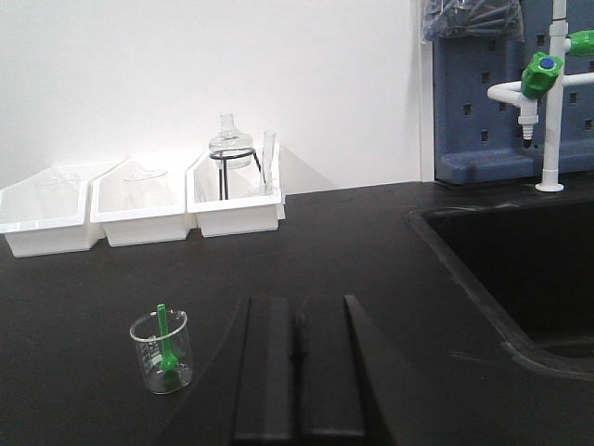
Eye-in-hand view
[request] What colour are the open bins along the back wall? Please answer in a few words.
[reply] They are white.
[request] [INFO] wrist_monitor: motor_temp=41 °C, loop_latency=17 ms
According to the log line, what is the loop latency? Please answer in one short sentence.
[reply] The loop latency is 17 ms.
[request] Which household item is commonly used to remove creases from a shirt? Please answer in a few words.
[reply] A clothes iron
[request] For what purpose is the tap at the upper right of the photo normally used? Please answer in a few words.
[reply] Dispensing water
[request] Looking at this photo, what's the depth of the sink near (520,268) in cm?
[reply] ~77.1 cm
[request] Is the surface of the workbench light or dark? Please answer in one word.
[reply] Dark
